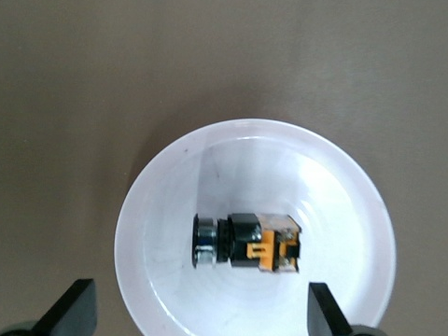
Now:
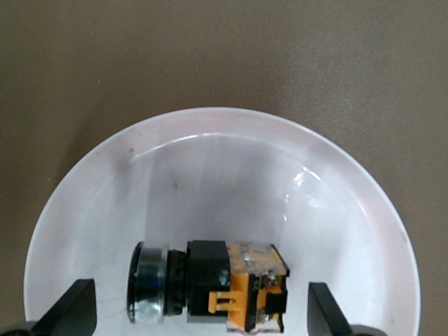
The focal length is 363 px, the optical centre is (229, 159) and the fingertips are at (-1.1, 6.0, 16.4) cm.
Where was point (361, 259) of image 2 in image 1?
[353, 224]
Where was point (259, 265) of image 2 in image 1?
[281, 226]
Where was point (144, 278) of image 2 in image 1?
[203, 237]
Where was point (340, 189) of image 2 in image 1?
[336, 175]
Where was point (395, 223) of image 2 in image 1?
[377, 198]
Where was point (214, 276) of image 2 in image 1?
[250, 233]
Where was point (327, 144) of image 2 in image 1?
[327, 143]
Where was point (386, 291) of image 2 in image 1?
[372, 247]
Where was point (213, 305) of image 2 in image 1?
[250, 252]
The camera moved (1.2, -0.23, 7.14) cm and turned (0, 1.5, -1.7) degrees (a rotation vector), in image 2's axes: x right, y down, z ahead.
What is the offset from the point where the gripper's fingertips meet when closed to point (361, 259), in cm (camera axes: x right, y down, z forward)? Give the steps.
Match in image 1: (353, 224)
Lens distortion: small
With the camera's turn undone = (353, 224) rotated by (0, -1.5, 1.7) degrees = (341, 227)
Parallax in y = 227 - 259 = -32 px
Pixels from centre = 227 - 159 = 68 px
Depth = (focal length × move down - pixels from centre × move ahead) / parallax = (363 × (-0.23) - 68 × 7.14) / (-32) = (-83.49 - 485.52) / (-32) = -569.01 / (-32) = 17.8 cm
Right of the camera = (x - centre x) × depth / focal length = (361 - 229) × 17.8 / 363 = 6.5 cm
Down from the camera = (y - centre y) × depth / focal length = (259 - 159) × 17.8 / 363 = 4.9 cm
Offset = (right, down, depth) - fingertips = (6.5, 4.9, 17.8) - (-1.1, 6.0, 16.4) = (7.6, -1.1, 1.4) cm
Between the fingers? no
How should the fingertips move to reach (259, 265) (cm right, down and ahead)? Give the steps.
Match in image 1: (281, 226)
Lens distortion: small
With the camera's turn undone = (281, 226) rotated by (0, -1.5, 1.7) degrees = (269, 227)
Parallax in y = 227 - 265 = -38 px
Pixels from centre = 227 - 159 = 68 px
Depth = (focal length × move down - pixels from centre × move ahead) / parallax = (363 × (-0.23) - 68 × 7.14) / (-38) = (-83.49 - 485.52) / (-38) = -569.01 / (-38) = 15.0 cm
Right of the camera = (x - centre x) × depth / focal length = (259 - 229) × 15.0 / 363 = 1.2 cm
Down from the camera = (y - centre y) × depth / focal length = (265 - 159) × 15.0 / 363 = 4.4 cm
Offset = (right, down, depth) - fingertips = (1.2, 4.4, 15.0) - (-1.1, 6.0, 16.4) = (2.3, -1.6, -1.4) cm
Between the fingers? maybe
